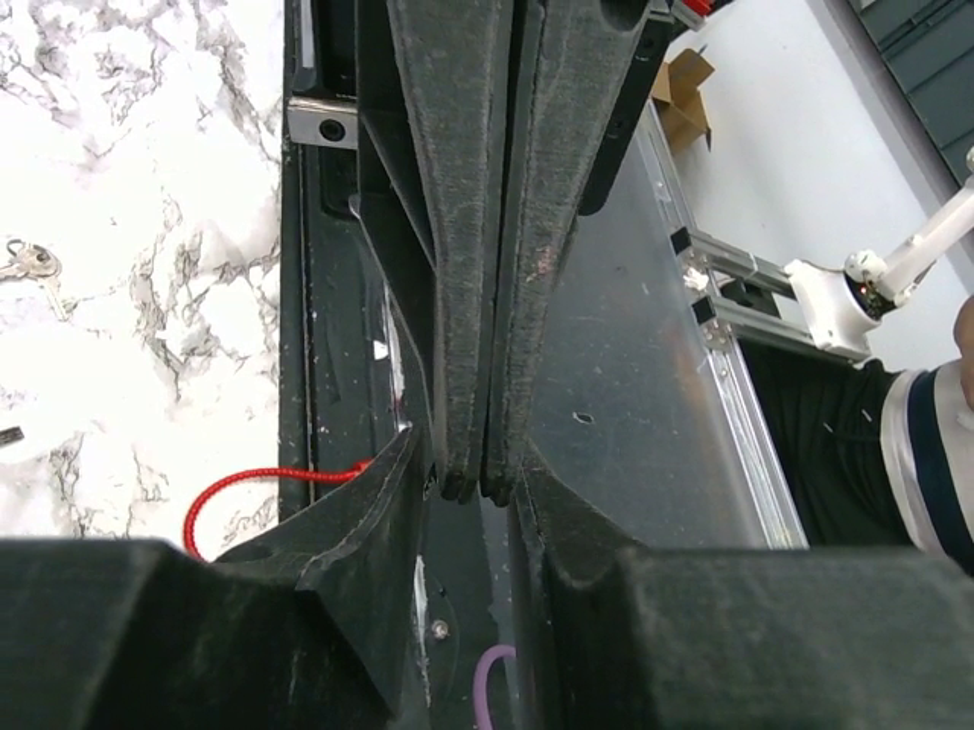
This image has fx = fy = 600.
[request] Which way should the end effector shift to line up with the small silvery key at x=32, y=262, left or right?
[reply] Left.
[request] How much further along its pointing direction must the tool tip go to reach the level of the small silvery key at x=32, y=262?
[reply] 186 millimetres.
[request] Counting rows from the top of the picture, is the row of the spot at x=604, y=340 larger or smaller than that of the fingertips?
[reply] Smaller.
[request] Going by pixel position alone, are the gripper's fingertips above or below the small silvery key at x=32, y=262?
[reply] Below.
